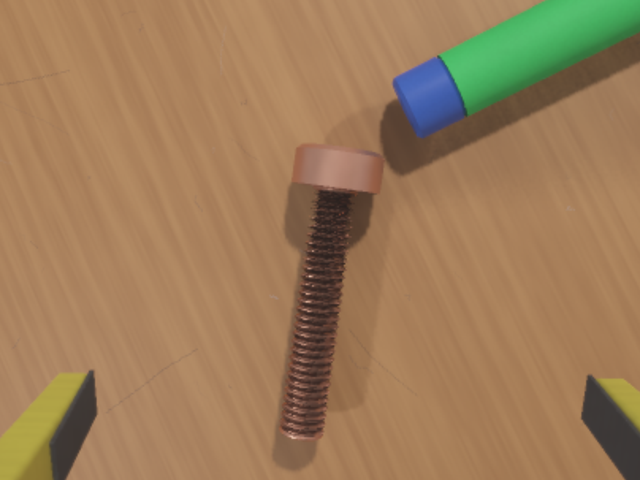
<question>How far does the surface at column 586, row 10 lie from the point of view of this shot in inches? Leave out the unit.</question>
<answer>6.2</answer>
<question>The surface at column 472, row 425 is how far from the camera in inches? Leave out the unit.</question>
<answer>7.2</answer>
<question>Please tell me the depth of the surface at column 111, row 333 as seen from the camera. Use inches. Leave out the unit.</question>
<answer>7.7</answer>
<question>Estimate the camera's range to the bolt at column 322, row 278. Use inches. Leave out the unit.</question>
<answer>6.7</answer>
